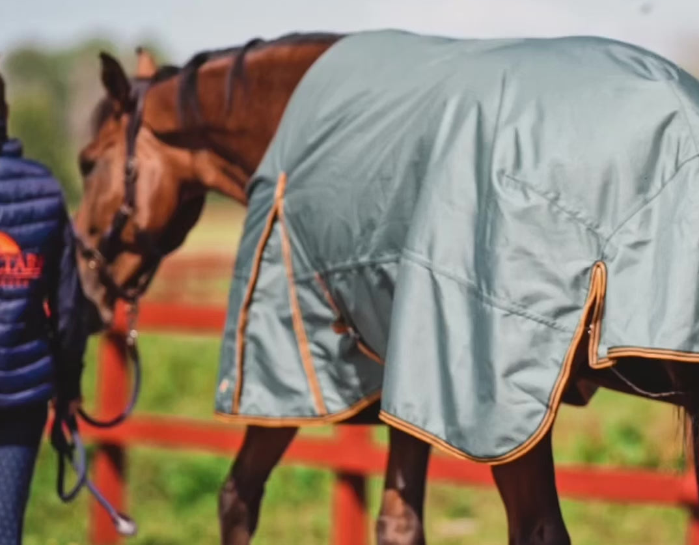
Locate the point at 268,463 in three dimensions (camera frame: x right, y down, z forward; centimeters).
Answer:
(-26, 60, 911)

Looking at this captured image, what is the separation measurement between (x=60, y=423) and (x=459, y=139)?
7.45ft

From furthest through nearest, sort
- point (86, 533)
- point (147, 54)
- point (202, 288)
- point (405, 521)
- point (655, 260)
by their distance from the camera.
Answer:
point (202, 288), point (86, 533), point (147, 54), point (405, 521), point (655, 260)

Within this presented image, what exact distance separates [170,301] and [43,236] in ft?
92.8

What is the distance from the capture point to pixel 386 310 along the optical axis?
7.46m

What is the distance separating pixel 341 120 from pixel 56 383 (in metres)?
1.22

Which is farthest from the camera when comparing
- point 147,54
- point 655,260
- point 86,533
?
point 86,533

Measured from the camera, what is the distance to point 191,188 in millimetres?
10080

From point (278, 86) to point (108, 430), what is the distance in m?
6.40

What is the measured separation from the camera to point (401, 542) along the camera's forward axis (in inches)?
306

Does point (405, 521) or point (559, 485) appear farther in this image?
point (559, 485)

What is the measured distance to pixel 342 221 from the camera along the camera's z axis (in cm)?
773

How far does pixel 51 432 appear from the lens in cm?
895

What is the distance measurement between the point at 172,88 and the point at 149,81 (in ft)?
1.04

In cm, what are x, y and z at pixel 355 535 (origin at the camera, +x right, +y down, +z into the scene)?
(3, 123, 1353)

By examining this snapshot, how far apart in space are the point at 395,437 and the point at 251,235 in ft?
2.61

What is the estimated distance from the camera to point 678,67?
7094 mm

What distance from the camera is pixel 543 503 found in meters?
7.13

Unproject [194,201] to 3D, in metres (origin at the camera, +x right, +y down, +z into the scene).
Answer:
(-0.55, -0.25, 10.28)

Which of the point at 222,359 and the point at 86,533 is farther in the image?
the point at 86,533

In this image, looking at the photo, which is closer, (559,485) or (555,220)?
(555,220)

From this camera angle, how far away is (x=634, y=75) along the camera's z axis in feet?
22.7

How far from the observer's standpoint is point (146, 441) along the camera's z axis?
15073 mm
